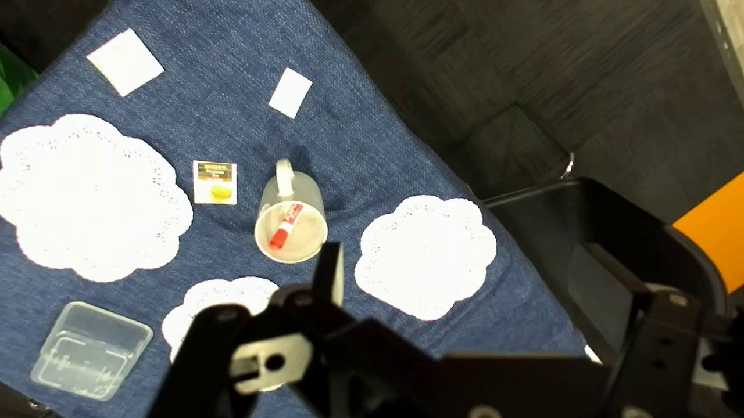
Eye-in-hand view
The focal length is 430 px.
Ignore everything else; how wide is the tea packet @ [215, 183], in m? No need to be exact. 0.06 m
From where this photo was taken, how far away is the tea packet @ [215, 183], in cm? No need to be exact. 61 cm
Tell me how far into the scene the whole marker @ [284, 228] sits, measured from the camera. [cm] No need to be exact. 54 cm
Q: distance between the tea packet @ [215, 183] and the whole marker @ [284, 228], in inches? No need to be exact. 6 in
